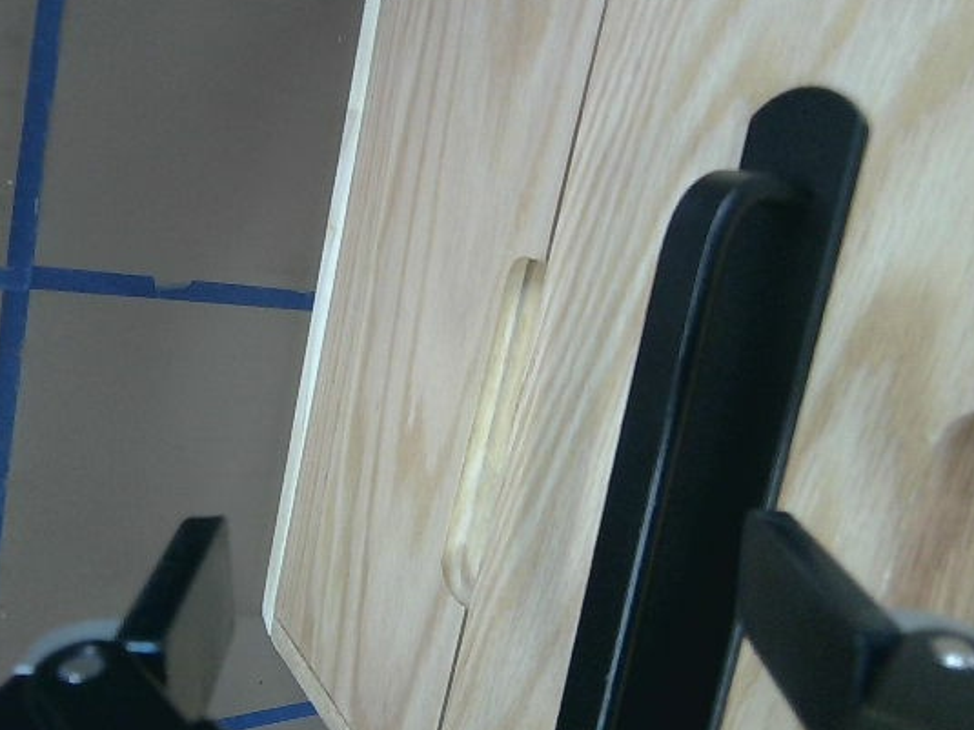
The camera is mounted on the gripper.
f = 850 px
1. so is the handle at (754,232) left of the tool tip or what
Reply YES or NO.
NO.
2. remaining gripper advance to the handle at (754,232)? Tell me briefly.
Still 37 mm.
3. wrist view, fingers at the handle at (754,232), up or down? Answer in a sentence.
I'd say up.
